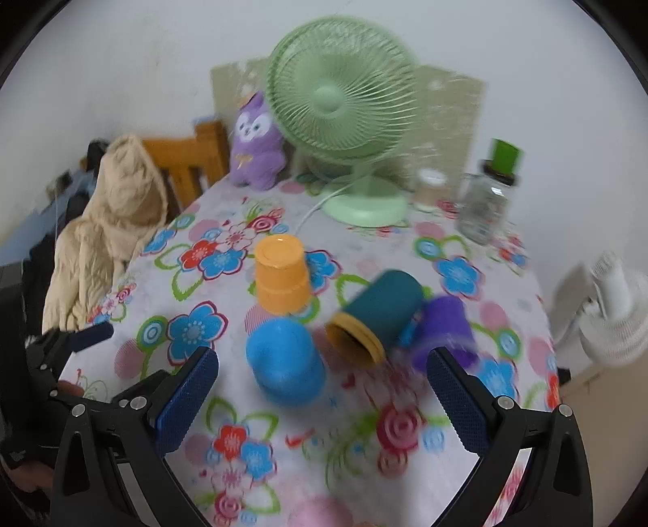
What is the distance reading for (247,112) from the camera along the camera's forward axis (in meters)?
0.423

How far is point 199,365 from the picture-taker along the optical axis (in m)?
0.091

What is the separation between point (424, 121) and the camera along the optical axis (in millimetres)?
389

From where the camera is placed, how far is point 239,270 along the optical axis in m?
0.345

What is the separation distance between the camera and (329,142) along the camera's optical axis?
29.8cm

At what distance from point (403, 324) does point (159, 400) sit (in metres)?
0.222

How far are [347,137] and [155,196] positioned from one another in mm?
668

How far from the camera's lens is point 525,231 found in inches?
17.83

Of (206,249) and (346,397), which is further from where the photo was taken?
(206,249)

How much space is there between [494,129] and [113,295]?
76.2cm

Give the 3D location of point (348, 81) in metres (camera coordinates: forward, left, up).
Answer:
(0.220, -0.031, 0.225)

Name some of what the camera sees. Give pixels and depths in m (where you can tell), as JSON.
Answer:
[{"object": "green fan", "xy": [344, 118], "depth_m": 0.256}, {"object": "purple cup", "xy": [444, 330], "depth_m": 0.203}, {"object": "blue cup", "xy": [284, 361], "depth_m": 0.174}, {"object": "white fan", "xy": [612, 312]}, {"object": "green lid", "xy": [505, 158], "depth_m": 0.278}, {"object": "orange cup", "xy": [282, 274], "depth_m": 0.247}]

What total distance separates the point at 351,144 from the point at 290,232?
0.173 m

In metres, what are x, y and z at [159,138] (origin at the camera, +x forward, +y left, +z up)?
(0.541, 0.487, 0.417)

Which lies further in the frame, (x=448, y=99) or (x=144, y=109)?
(x=144, y=109)

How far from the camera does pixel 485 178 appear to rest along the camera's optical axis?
0.318 metres

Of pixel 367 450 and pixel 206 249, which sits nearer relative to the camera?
pixel 367 450

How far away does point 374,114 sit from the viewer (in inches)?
9.64
